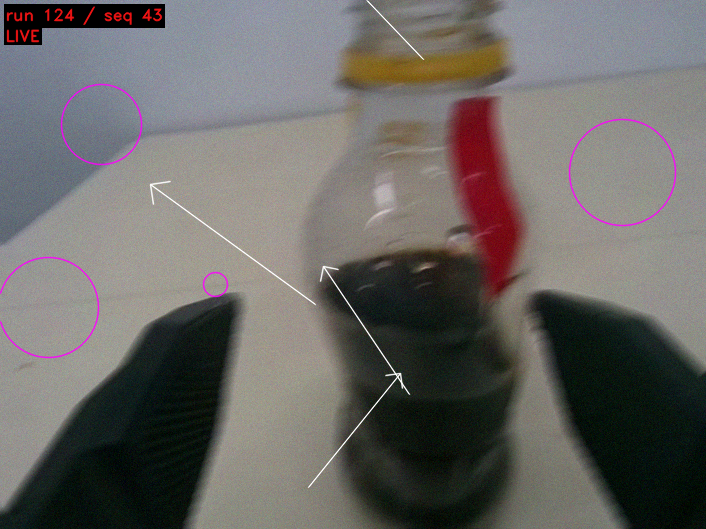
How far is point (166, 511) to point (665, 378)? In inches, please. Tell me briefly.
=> It's about 3.0 inches.
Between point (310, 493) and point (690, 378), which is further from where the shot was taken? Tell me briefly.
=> Point (310, 493) is further away.
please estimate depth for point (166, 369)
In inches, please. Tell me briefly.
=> I'd say 2.6 inches.
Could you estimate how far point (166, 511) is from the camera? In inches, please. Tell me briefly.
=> Maybe 2.5 inches.
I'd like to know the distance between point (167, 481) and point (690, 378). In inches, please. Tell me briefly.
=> The distance is about 3.0 inches.
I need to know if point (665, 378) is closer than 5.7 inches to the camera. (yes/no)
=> yes
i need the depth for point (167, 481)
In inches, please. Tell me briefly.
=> I'd estimate 2.5 inches.
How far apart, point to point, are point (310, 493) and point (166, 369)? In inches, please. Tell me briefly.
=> roughly 4.6 inches
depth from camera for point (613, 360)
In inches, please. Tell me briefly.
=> Roughly 2.8 inches from the viewpoint.
